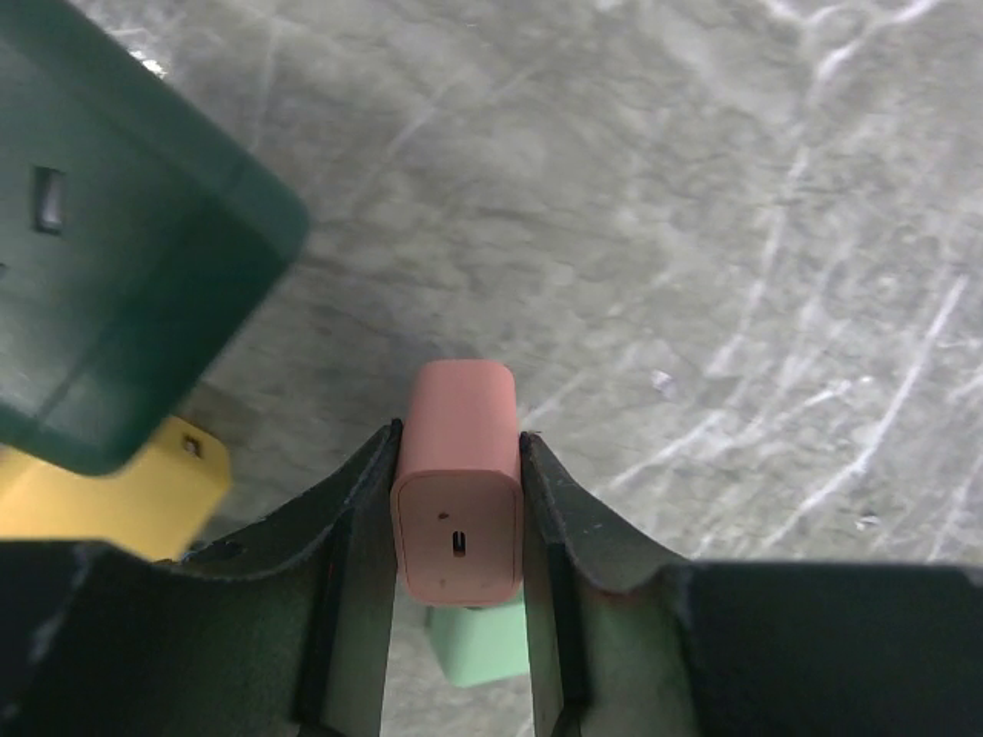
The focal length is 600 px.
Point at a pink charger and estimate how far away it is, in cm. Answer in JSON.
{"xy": [455, 499], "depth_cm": 9.8}
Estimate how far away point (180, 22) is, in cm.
12.2
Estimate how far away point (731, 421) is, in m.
0.23
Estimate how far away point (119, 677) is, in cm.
3.0
